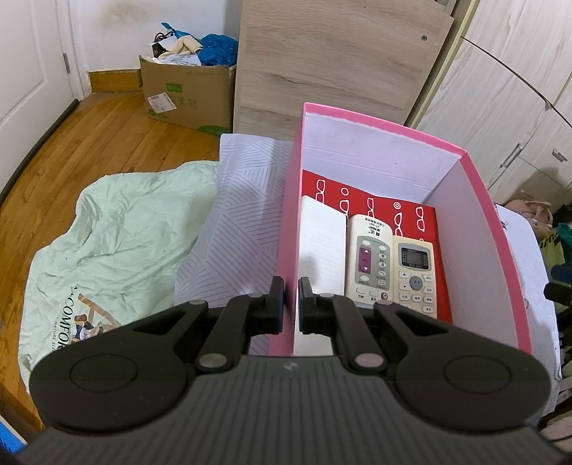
* **pixel (132, 121) observed depth:** 86.0 centimetres
* **pixel (67, 277) or pixel (345, 194) farther away:** Pixel (67, 277)
* **pixel (146, 53) vs pixel (460, 264) depth delta:** 46.5 centimetres
* **camera range to pixel (443, 184):** 30.2 centimetres
* **distance between pixel (443, 184) and pixel (460, 264):** 10.7 centimetres
* **pixel (138, 227) depth estimate:** 60.3 centimetres
* **distance pixel (132, 121) to pixel (345, 194):** 94.9 centimetres
* **Euclidean distance pixel (138, 227) to pixel (67, 277):** 24.0 centimetres
